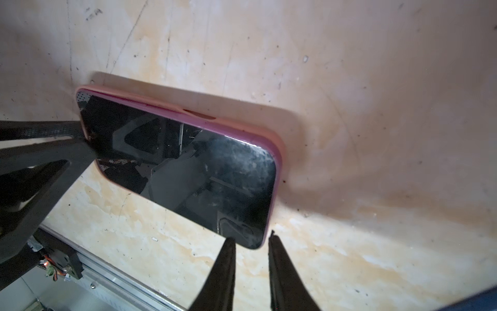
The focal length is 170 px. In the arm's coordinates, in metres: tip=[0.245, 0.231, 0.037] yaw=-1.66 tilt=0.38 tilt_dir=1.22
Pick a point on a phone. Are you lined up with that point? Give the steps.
Phone: at (197, 162)
Going straight down, the gripper lands at: (256, 235)
Offset right in the image ≈ -0.036 m
Offset up in the image ≈ 0.040 m
Image right, in the arm's axes = (cos(yaw), sin(yaw)) = (cos(-1.66), sin(-1.66)) = (-0.089, -0.996)
Image up, in the arm's axes = (-sin(yaw), cos(yaw)) = (0.996, -0.089)
Move = offset right * image right + offset up * image up = -0.036 * (-0.089, -0.996) + 0.040 * (0.996, -0.089) = (0.043, 0.032) m
Goal = tip + move = (0.245, 0.231) + (0.043, 0.032) = (0.288, 0.263) m
Length of the move = sqrt(0.043^2 + 0.032^2) = 0.054 m
Lined up (within 0.02 m)? 0.054 >= 0.02, so no
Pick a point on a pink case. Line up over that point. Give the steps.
Pink case: at (256, 135)
Going straight down, the gripper lands at: (256, 235)
Offset right in the image ≈ -0.002 m
Offset up in the image ≈ 0.057 m
Image right, in the arm's axes = (cos(yaw), sin(yaw)) = (cos(-1.66), sin(-1.66)) = (-0.089, -0.996)
Image up, in the arm's axes = (-sin(yaw), cos(yaw)) = (0.996, -0.089)
Move = offset right * image right + offset up * image up = -0.002 * (-0.089, -0.996) + 0.057 * (0.996, -0.089) = (0.057, -0.003) m
Goal = tip + move = (0.245, 0.231) + (0.057, -0.003) = (0.302, 0.228) m
Length of the move = sqrt(0.057^2 + (-0.003)^2) = 0.057 m
Already lined up (within 0.02 m)? 0.057 >= 0.02, so no
